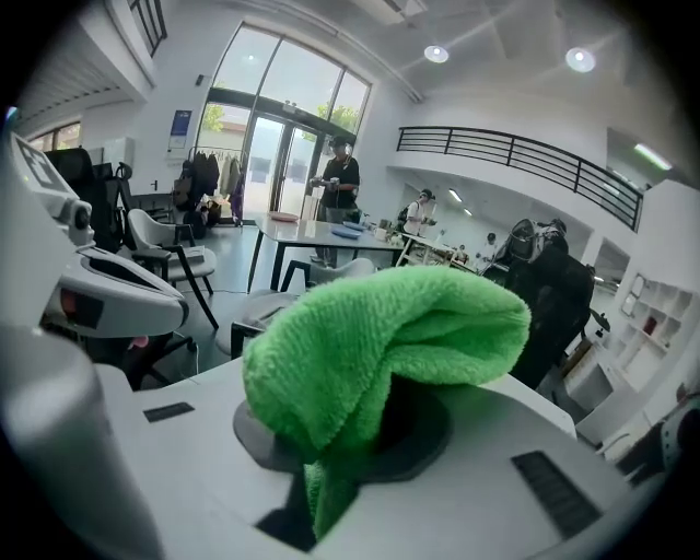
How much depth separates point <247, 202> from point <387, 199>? 177 cm
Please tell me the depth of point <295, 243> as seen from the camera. 81 cm
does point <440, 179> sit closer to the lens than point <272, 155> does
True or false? false
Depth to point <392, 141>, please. 387 cm
